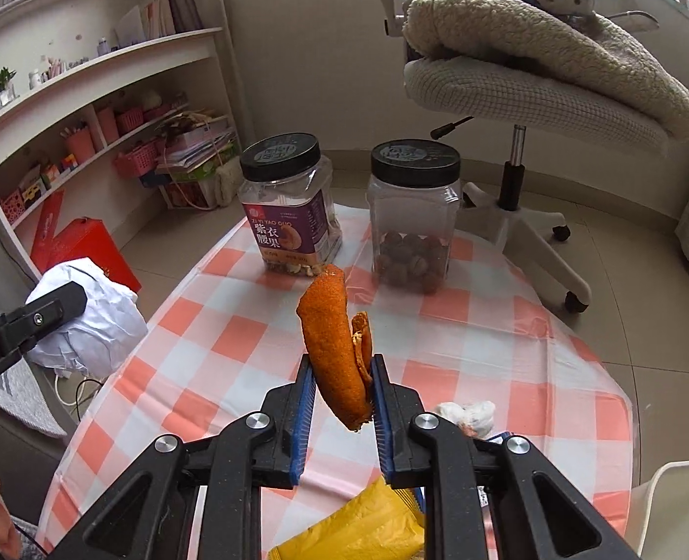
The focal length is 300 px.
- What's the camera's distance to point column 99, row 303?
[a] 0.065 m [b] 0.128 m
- [b]
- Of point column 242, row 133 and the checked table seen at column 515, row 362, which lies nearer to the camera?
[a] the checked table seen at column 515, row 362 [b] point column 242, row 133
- [a]
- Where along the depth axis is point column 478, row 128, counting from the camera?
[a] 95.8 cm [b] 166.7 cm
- [a]
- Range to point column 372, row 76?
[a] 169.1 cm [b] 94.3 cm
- [b]
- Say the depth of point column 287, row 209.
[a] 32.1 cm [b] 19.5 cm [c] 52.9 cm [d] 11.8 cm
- [a]
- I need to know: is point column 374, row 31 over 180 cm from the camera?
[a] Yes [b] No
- [b]
